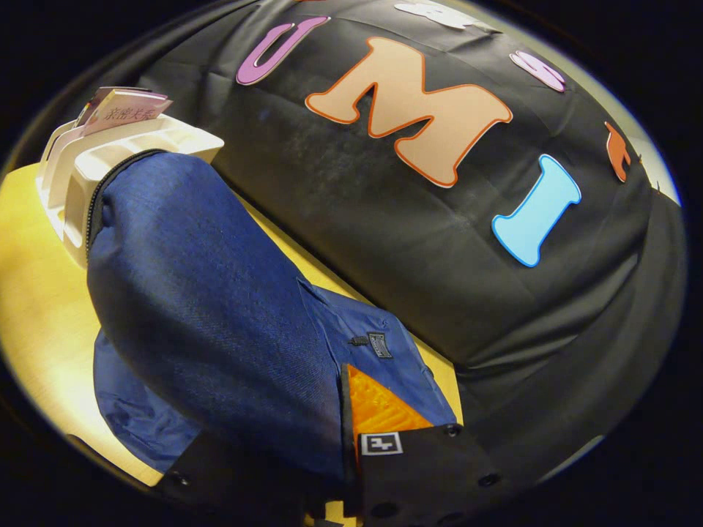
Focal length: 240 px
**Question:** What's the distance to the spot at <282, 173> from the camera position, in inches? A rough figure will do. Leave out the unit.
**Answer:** 20

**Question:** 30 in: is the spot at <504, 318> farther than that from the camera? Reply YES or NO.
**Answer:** NO.

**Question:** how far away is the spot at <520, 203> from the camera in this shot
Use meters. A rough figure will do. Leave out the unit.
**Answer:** 0.43

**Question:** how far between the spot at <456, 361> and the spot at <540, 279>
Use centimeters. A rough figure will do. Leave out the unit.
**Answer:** 38

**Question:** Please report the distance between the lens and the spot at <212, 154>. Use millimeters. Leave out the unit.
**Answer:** 281

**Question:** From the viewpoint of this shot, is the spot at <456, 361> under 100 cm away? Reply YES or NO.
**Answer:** YES.

